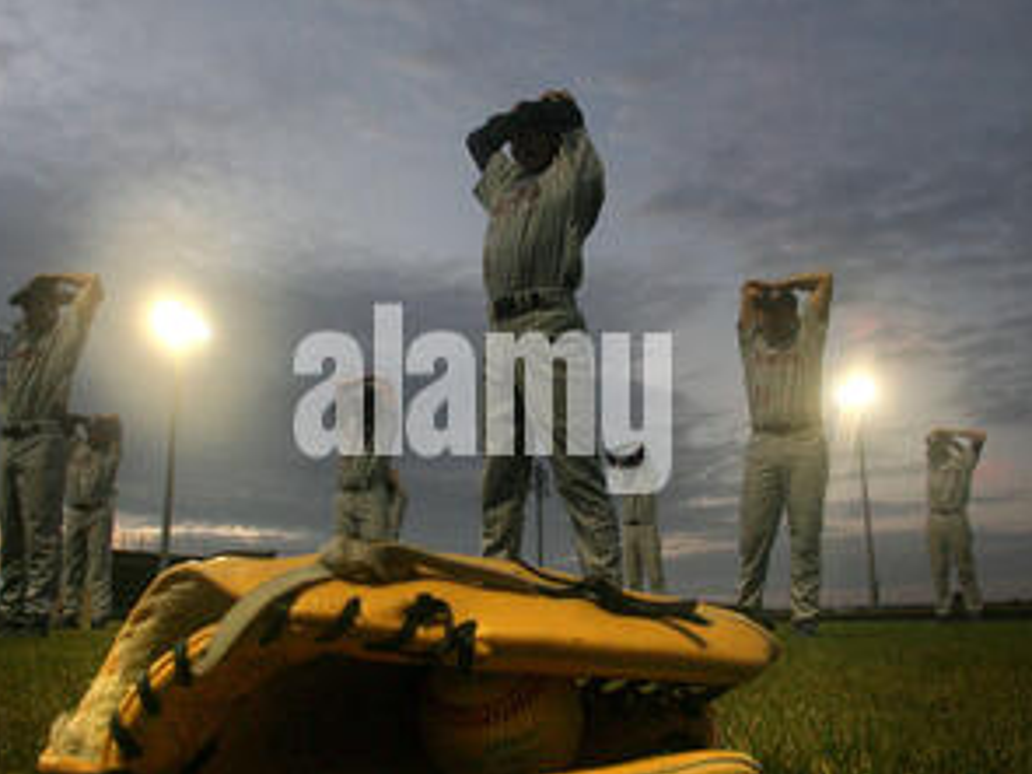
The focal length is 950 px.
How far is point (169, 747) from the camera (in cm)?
143.4
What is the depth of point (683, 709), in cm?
167.5
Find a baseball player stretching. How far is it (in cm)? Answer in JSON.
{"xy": [540, 302], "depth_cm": 343.4}
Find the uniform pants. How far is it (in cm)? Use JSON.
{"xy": [561, 460], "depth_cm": 338.3}
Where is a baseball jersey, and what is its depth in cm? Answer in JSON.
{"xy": [540, 218], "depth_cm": 344.9}
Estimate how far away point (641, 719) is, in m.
1.70
